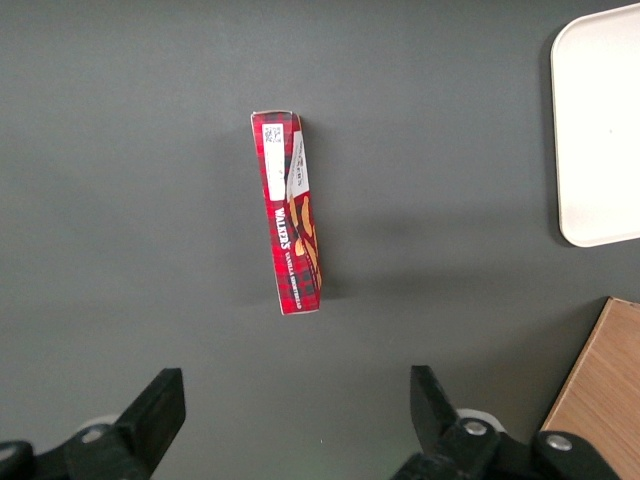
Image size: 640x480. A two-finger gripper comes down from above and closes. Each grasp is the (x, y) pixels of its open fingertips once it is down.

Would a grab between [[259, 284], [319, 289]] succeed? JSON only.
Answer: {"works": false, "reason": "off_balance"}

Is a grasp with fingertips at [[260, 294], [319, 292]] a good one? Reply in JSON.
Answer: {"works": false, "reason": "off_balance"}

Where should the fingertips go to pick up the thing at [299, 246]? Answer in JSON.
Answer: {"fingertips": [[251, 220], [316, 216]]}

